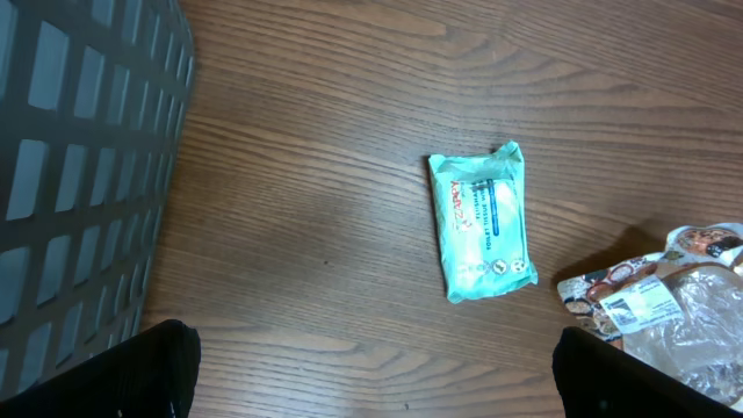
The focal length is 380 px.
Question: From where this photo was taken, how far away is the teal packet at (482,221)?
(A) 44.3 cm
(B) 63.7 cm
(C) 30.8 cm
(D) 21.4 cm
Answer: (C)

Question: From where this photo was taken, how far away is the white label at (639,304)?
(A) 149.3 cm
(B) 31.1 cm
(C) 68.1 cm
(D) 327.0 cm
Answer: (B)

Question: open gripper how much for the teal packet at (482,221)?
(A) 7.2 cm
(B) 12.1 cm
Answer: (A)

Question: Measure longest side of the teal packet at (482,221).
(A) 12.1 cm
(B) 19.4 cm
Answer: (A)

